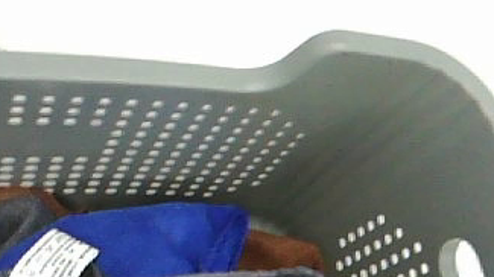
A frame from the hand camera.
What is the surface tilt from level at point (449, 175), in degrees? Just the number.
85
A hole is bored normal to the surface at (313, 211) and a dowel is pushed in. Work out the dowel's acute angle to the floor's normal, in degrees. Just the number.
80
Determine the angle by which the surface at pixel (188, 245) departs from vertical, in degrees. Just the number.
81
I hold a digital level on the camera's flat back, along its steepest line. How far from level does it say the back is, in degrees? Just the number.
31
